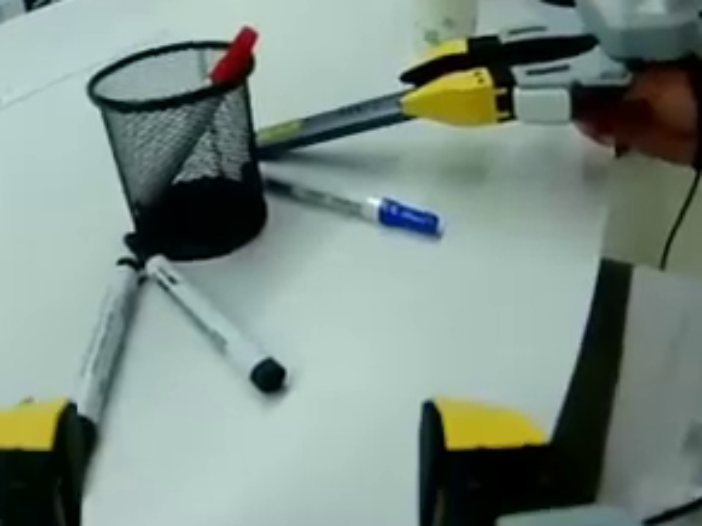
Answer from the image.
Input: Depth-wise, pixel 237,170 or pixel 454,160: which comes first?
Output: Pixel 237,170.
Input: Okay, how far behind pixel 314,425 does pixel 457,225 sit?
Output: About 9.2 centimetres.
Input: Pixel 495,355 nearer to the lens than pixel 285,150? True or false?
Output: True.
